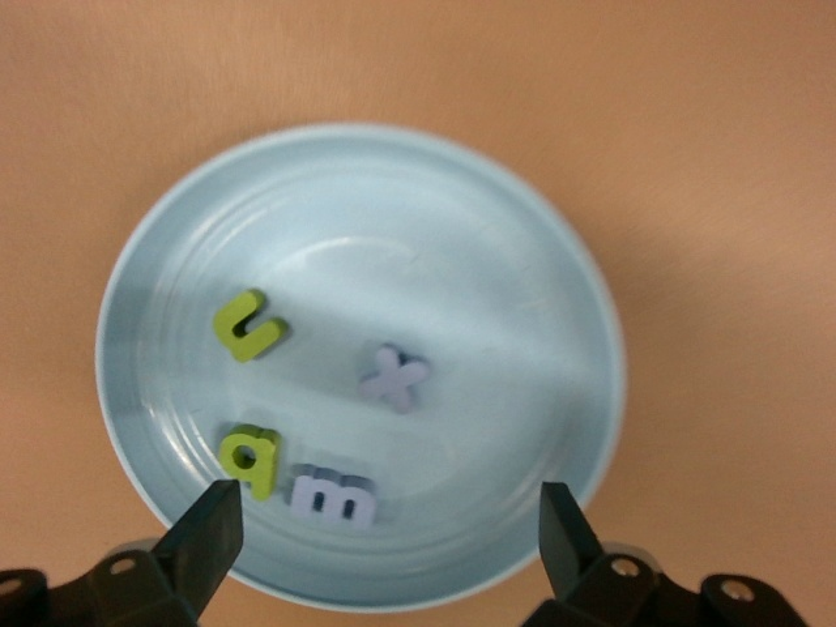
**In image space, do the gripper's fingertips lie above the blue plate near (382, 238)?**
nope

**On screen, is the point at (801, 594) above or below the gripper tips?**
below

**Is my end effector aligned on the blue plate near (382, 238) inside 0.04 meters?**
nope

